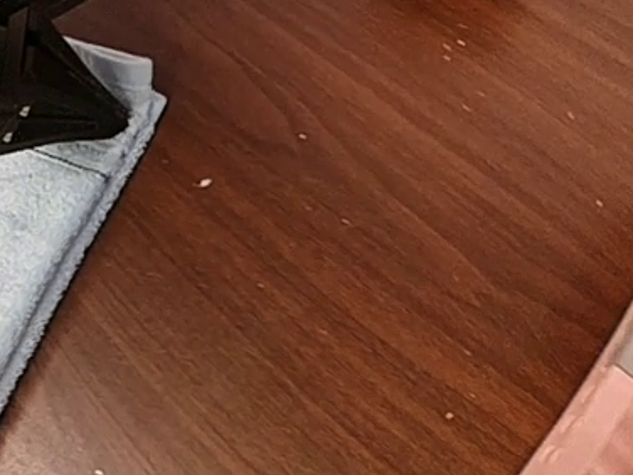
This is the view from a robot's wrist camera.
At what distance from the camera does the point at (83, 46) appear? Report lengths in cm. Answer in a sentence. The camera is separated from the point at (83, 46) by 30.3 centimetres.
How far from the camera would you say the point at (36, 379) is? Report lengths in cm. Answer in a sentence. The point at (36, 379) has a depth from the camera of 25.7 centimetres.
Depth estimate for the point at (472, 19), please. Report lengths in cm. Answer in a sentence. From the viewpoint of this photo, the point at (472, 19) is 29.3 centimetres away.
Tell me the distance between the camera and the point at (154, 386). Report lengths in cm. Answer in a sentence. From the lens, the point at (154, 386) is about 25.1 centimetres away.
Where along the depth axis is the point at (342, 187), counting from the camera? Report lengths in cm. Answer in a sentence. From the viewpoint of this photo, the point at (342, 187) is 27.1 centimetres away.
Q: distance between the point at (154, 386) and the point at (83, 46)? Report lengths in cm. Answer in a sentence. The actual distance between the point at (154, 386) and the point at (83, 46) is close to 20.0 centimetres.
